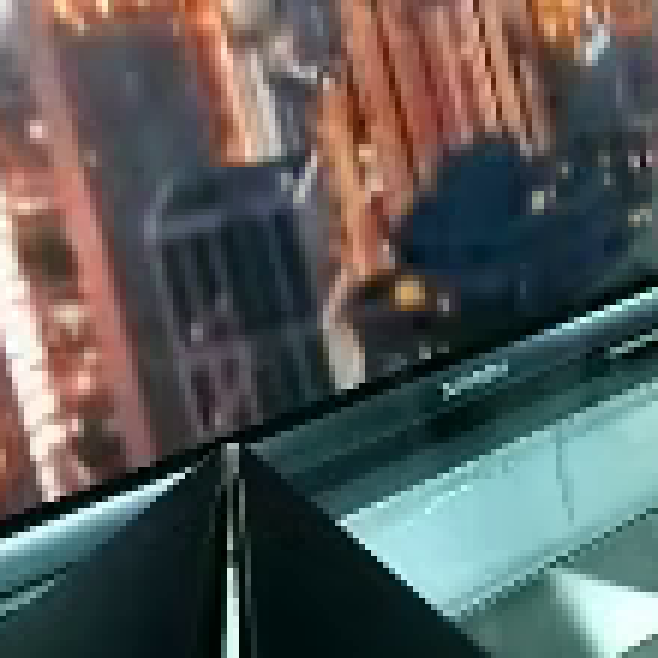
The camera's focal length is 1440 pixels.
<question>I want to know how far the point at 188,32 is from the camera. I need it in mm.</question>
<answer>Roughly 367 mm.</answer>
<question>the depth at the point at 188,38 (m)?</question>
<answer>0.367 m, roughly.</answer>
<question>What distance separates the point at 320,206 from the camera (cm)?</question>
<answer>Roughly 39.4 cm.</answer>
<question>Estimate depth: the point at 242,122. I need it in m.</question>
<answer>Somewhere near 0.377 m.</answer>
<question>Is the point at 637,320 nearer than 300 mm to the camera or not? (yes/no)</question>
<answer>No</answer>
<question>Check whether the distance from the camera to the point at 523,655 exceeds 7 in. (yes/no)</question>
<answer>Yes</answer>
